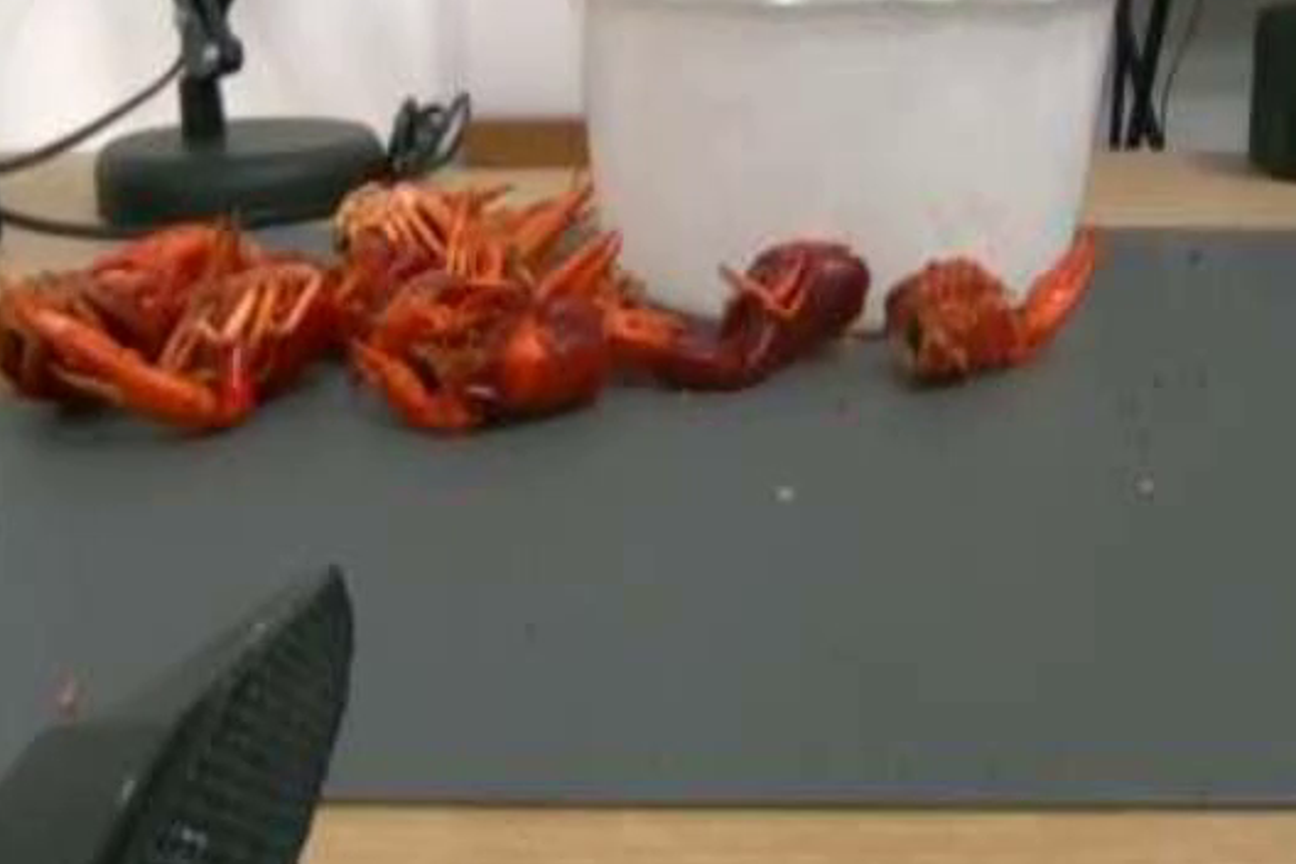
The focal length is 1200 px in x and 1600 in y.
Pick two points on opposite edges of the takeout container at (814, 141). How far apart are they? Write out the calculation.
Real size ≈ 17.9 cm
Opposite edges: (589, 137), (1092, 147)
Size in pixels = √((1092 − 589)² + (147 − 137)²) = 503 px
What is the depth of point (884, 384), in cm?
36.3
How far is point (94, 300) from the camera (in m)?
0.351
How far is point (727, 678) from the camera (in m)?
0.226
